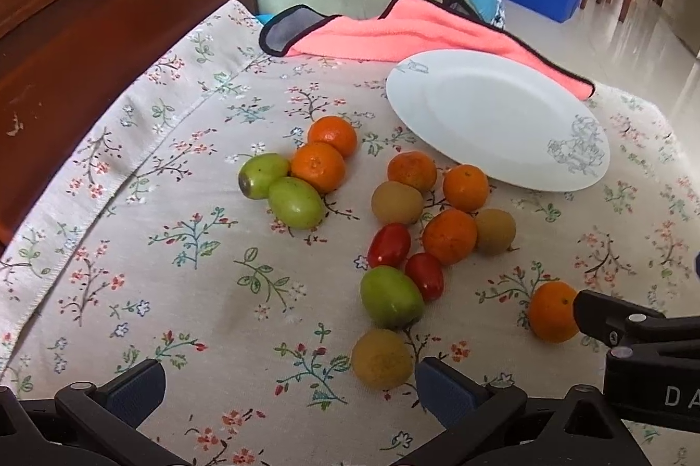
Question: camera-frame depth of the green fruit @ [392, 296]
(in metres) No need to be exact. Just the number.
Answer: 0.18

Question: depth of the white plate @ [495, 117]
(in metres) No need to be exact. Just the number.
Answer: 0.28

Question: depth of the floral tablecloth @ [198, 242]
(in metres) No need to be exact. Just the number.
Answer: 0.24

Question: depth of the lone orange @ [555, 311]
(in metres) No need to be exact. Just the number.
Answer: 0.17

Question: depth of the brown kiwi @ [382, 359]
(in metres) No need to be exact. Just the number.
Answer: 0.17

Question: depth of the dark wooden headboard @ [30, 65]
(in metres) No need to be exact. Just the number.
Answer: 0.21

